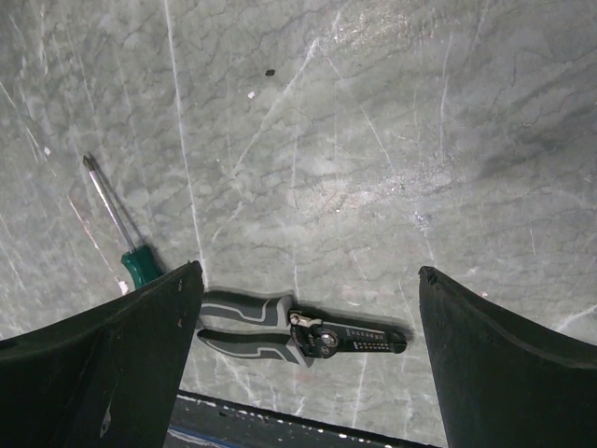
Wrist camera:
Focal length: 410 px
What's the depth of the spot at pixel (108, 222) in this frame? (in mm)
That's 326 mm.
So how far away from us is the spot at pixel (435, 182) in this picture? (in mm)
Approximately 179 mm.
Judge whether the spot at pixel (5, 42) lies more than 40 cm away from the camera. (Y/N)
N.
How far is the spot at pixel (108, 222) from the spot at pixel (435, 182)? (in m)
Roughly 0.257 m in a straight line.
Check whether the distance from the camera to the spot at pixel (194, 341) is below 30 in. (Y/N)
Y.
